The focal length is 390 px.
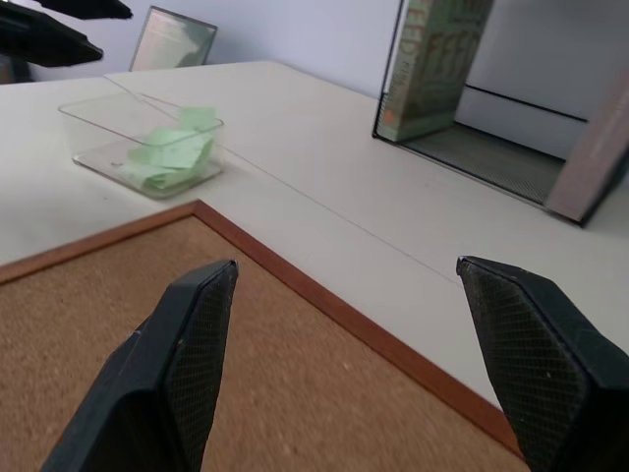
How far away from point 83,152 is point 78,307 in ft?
0.81

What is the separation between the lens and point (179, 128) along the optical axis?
41.7 cm

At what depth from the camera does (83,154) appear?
0.41 metres

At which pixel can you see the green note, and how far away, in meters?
(169,151), 0.367 meters

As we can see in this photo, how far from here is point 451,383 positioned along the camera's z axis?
216 millimetres

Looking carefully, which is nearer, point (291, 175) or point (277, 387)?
point (277, 387)

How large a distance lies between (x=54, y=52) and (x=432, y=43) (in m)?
0.44

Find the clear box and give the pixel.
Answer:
(142,147)

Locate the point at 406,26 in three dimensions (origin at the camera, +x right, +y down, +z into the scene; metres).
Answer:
(0.120, -0.264, 0.482)

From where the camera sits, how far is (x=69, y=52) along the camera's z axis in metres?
0.21

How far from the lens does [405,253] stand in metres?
0.34

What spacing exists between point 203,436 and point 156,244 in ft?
0.79

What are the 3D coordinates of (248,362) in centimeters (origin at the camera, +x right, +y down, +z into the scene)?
(-3.4, 7.0, 21.4)

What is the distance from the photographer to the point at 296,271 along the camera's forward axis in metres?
0.28

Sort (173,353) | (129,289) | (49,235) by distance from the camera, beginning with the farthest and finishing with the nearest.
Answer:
1. (49,235)
2. (129,289)
3. (173,353)

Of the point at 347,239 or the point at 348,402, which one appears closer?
the point at 348,402

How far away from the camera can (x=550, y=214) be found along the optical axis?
0.43 m

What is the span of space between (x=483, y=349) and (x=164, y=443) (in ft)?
0.23

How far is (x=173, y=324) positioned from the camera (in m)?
0.07
